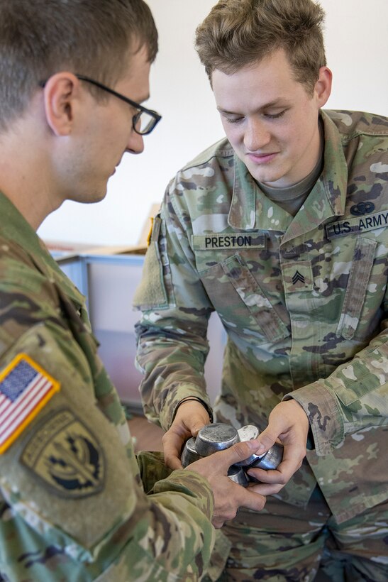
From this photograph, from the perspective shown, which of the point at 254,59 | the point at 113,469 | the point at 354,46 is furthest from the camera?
the point at 354,46

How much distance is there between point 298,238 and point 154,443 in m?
2.15

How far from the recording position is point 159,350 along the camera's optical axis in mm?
1560

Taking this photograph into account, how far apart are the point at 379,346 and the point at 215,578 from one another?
0.73 metres

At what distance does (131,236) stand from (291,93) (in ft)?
11.7

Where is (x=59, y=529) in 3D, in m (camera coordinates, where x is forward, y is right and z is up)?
(0.65, -0.15, -0.26)

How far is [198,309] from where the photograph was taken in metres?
1.62

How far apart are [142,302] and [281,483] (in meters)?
0.63

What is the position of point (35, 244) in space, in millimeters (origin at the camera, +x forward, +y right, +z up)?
(831, -219, 64)

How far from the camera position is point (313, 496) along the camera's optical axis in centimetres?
154

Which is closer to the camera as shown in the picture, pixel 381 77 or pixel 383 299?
pixel 383 299

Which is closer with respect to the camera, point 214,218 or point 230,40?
point 230,40

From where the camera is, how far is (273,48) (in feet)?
4.21

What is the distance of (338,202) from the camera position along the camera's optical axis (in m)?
1.46

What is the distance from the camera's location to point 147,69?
942mm

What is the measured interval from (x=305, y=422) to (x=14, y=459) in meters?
0.81

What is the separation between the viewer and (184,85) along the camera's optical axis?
14.3 ft

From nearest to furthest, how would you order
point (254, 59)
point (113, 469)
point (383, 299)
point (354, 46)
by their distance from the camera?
point (113, 469) < point (254, 59) < point (383, 299) < point (354, 46)

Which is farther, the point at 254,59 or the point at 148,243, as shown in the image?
the point at 148,243

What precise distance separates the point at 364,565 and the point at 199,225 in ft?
3.20

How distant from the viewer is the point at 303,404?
1.32m

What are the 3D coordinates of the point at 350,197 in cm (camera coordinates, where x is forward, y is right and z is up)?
(148, 39, 23)

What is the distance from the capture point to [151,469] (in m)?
1.18
